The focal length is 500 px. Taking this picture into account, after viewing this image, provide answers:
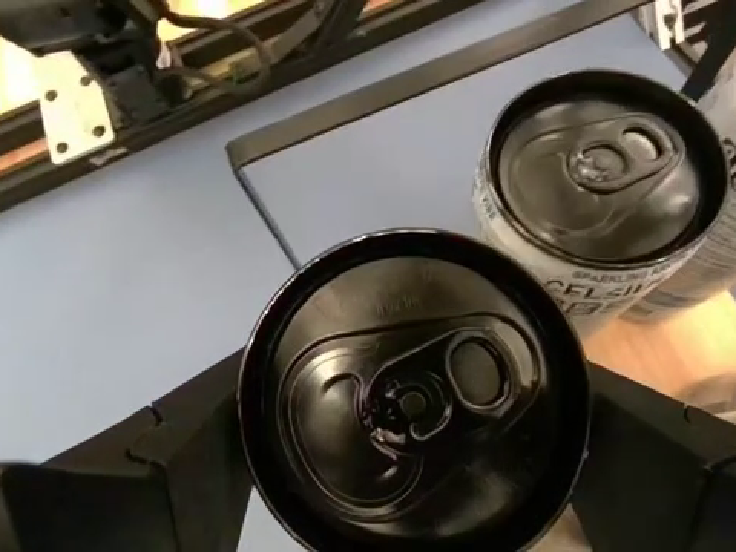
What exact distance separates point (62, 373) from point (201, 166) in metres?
0.178

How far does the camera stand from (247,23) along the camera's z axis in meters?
0.403

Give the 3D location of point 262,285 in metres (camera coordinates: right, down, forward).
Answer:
(-0.072, 0.007, 0.339)

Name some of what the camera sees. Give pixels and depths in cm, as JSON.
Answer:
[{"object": "black-topped can", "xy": [416, 402], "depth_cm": 8.3}]

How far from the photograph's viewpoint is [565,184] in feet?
0.382

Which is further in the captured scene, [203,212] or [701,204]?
[203,212]

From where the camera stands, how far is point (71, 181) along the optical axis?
1.263 feet

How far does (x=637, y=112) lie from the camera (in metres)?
0.119

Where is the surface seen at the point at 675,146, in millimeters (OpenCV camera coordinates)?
(71, -30, 116)

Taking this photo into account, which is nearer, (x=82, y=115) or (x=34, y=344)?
(x=34, y=344)

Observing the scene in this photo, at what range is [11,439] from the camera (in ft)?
1.033

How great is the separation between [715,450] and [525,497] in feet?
0.100

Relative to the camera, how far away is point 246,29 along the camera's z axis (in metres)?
0.395

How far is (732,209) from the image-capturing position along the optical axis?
0.151 meters

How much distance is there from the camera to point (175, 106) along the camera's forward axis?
15.03 inches

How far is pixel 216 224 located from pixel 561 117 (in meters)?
0.286

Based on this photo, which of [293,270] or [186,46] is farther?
[186,46]

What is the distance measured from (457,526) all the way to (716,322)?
23.2cm
